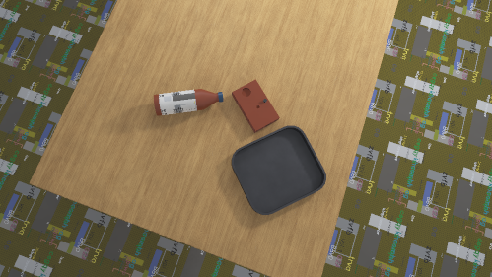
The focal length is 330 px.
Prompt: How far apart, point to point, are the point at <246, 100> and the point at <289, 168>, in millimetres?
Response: 233

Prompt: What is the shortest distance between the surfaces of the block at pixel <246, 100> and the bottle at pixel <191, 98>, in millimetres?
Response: 30

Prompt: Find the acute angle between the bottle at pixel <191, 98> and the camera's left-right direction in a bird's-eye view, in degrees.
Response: 9

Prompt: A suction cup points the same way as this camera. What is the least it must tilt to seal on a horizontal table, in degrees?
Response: 13

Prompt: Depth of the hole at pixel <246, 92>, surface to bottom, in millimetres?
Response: 8

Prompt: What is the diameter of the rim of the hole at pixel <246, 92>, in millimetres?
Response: 28

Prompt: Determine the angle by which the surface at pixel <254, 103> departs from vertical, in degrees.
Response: 88

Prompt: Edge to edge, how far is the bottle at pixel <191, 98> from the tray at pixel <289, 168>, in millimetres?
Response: 143

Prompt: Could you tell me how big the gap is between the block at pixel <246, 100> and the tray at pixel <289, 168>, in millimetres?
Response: 23

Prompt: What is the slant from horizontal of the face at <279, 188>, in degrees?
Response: 0

